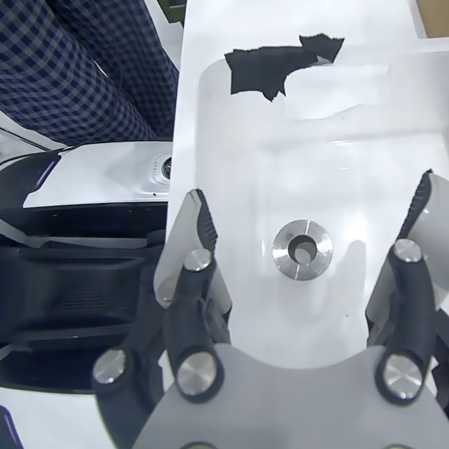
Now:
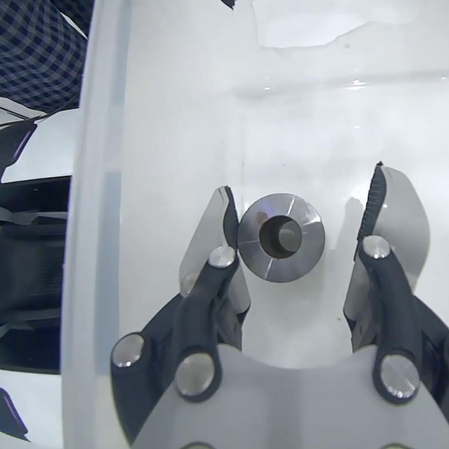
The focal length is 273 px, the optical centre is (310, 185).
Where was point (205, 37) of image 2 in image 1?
[247, 112]
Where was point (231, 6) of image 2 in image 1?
[271, 100]
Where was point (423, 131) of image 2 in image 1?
[398, 176]
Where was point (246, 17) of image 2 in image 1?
[277, 102]
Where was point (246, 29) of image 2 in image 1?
[276, 108]
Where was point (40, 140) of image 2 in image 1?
[63, 170]
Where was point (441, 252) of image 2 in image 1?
hidden
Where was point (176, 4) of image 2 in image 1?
[233, 97]
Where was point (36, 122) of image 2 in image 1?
[60, 154]
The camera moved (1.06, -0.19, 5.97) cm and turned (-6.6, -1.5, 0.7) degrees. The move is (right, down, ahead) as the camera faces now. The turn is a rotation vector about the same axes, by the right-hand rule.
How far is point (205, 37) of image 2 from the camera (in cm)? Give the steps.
In image 1: (247, 112)
Lens distortion: small
Without the rotation = (247, 112) rotated by (6.6, 1.5, -0.7) degrees = (251, 78)
Parallax in x = 251 - 205 = 46 px
Pixels from centre = 251 - 310 = -59 px
Depth = (focal length · move right - pixels from centre · move ahead) / parallax = (273 · 1.06 - (-59) · 5.97) / 46 = (289.38 - (-352.23)) / 46 = 641.61 / 46 = 13.9 cm
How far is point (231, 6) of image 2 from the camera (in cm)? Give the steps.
In image 1: (271, 100)
Lens distortion: small
Without the rotation = (271, 100) rotated by (6.6, 1.5, -0.7) degrees = (275, 65)
Parallax in y = 65 - 6 = 59 px
Pixels from centre = 65 - 185 = -120 px
Depth = (focal length · move down - pixels from centre · move ahead) / parallax = (273 · (-0.19) - (-120) · 5.97) / 59 = (-51.87 - (-716.4)) / 59 = 664.53 / 59 = 11.3 cm
